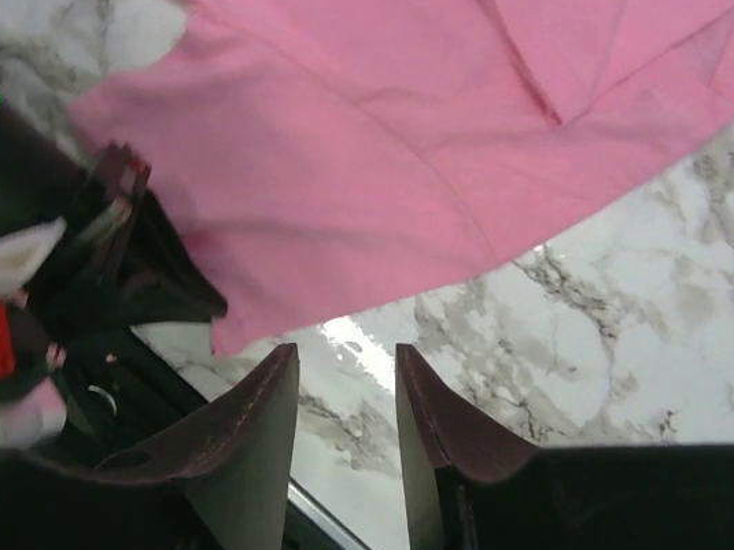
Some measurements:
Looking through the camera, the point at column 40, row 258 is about 166 mm away.
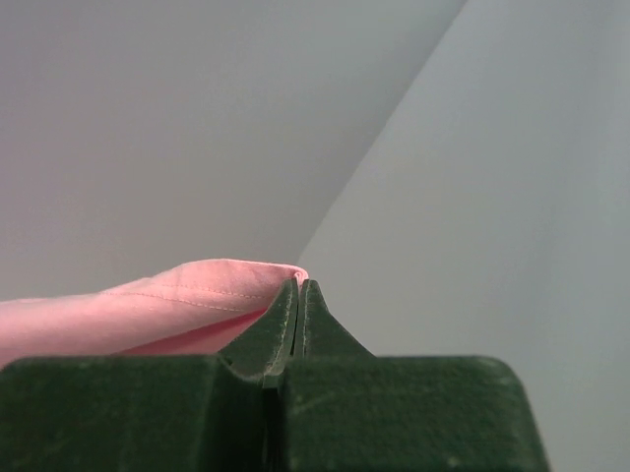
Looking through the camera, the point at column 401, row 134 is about 563 mm away.
